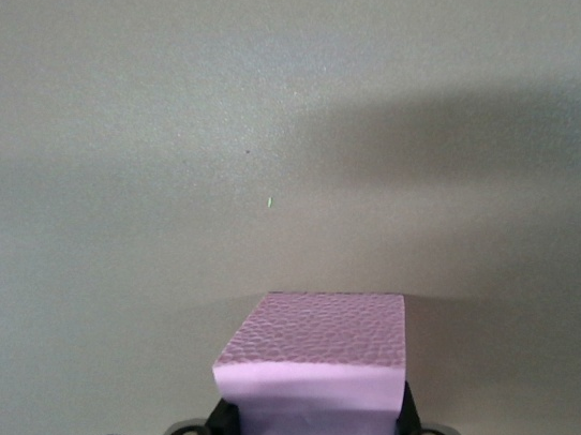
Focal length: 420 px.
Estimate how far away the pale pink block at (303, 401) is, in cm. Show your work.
True span ~ 5.6 cm
Opposite edges: (229, 401), (401, 401)
Span in pixels = 401 - 229 = 172 px
Distance = focal length * true span / span in pixels = 420 * 5.6 / 172 = 13.7 cm
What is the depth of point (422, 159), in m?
0.162
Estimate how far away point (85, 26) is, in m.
0.162
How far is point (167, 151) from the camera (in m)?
0.173
